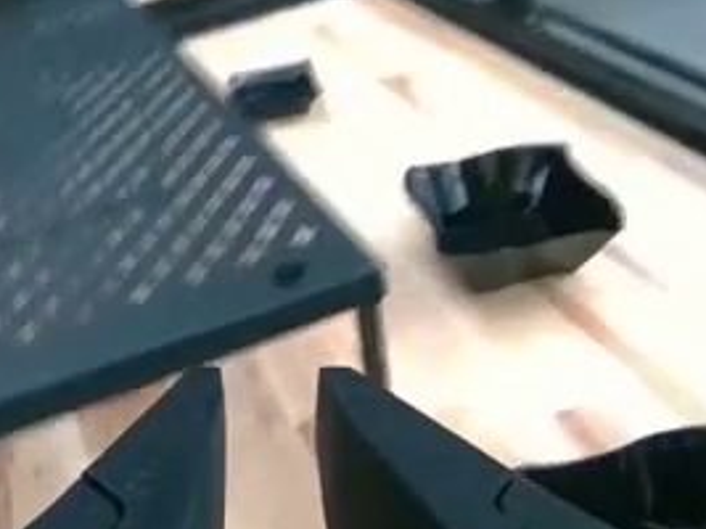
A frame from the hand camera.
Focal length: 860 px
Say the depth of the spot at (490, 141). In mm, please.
554 millimeters
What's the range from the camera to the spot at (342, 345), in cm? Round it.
41 centimeters
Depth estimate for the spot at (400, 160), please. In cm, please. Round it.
54 centimeters
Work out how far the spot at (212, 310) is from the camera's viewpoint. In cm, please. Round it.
22 centimeters
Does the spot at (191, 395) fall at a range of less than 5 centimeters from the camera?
No
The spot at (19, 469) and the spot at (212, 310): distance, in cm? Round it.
19 centimeters
